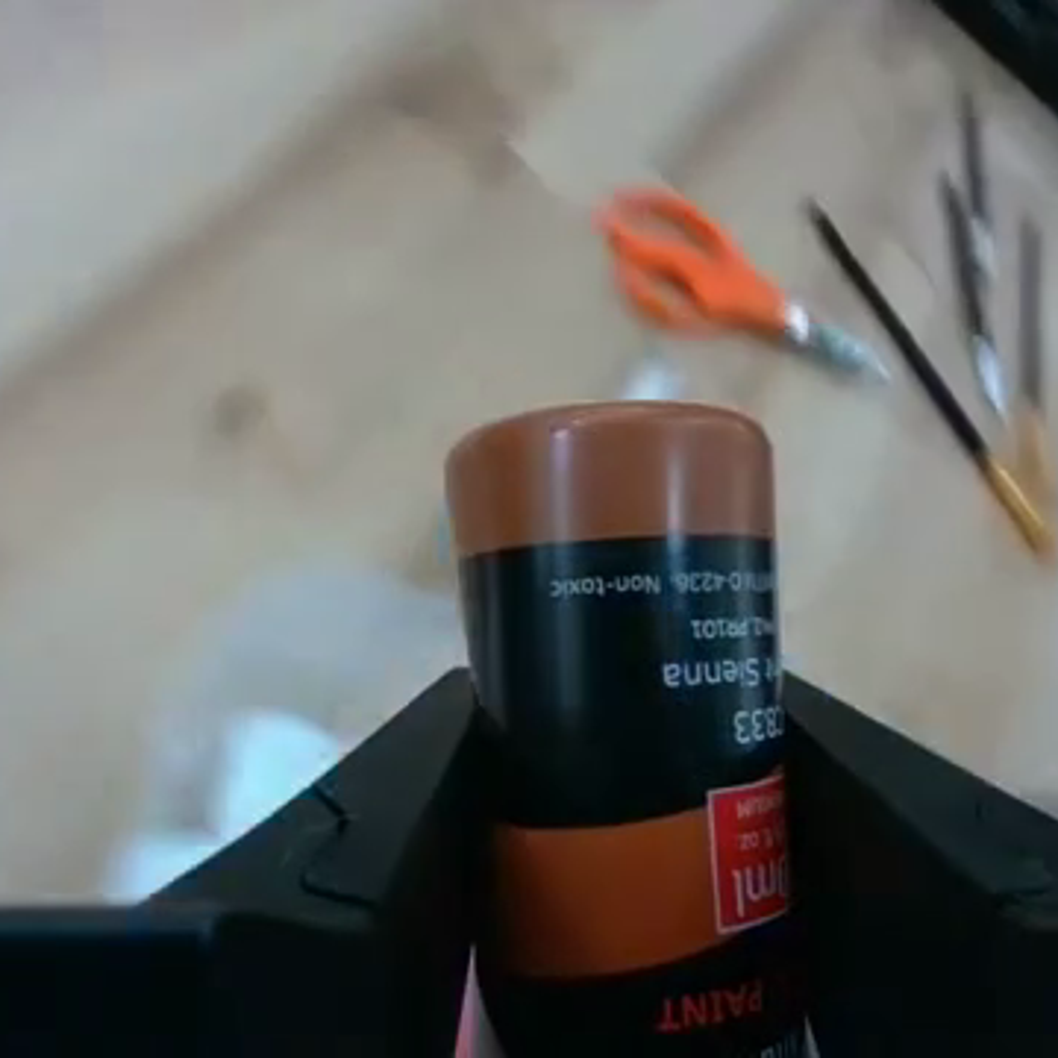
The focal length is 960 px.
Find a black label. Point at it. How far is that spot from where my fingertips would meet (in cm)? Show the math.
Where the fingertips would meet: at (622, 704), depth ≈ 11.0 cm
Black label: at (621, 627), depth ≈ 8.0 cm
Forward = object depth − fingertip depth = 8.0 − 11.0 = -3.0 cm
Right of the fingertips ≈ -0.3 cm
Down from the fingertips ≈ -1.2 cm
Straight-line distance = √(forward² + right² + down²) = √((-3.0)² + (-0.3)² + (-1.2)²) = 3.2 cm
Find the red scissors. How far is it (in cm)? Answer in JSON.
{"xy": [697, 292], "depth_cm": 35.3}
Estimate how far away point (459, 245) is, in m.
0.320
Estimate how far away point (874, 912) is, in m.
0.073
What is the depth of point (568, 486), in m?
0.082
